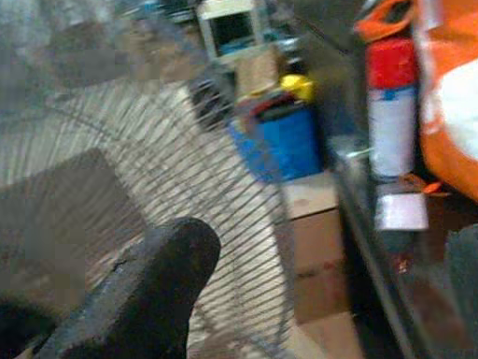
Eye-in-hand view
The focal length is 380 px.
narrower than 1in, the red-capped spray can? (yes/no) no
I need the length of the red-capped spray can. 7.4in
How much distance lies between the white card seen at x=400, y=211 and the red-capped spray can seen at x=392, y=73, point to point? 7.1in
